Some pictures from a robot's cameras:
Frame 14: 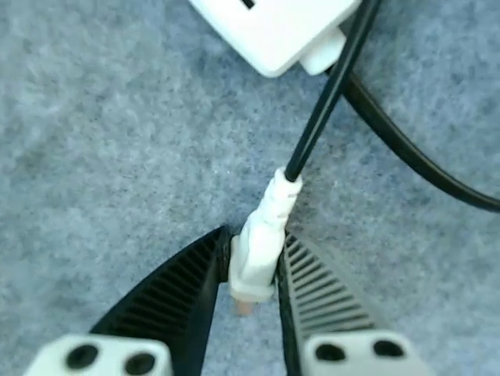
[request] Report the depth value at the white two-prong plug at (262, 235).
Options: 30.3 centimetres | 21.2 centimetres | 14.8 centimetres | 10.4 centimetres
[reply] 10.4 centimetres
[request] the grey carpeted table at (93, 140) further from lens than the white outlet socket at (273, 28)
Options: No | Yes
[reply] Yes
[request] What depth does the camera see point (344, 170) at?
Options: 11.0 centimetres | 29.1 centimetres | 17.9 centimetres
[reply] 11.0 centimetres
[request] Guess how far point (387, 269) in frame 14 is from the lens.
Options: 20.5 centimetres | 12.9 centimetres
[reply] 12.9 centimetres
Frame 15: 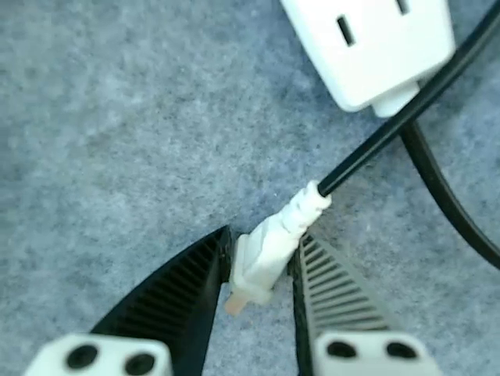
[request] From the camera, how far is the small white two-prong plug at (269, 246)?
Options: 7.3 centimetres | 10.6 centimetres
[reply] 10.6 centimetres
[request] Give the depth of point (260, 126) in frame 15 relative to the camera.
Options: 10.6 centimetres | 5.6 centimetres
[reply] 10.6 centimetres
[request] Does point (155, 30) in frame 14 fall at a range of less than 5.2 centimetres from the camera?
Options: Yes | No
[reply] No
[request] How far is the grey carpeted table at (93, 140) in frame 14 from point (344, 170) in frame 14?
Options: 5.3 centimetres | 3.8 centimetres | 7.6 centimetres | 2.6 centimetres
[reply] 7.6 centimetres
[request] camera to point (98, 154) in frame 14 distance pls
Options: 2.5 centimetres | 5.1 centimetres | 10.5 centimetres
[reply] 10.5 centimetres
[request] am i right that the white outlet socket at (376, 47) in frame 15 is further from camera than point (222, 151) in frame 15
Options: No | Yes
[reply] No
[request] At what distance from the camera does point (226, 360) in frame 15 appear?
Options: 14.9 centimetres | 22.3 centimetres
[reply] 14.9 centimetres
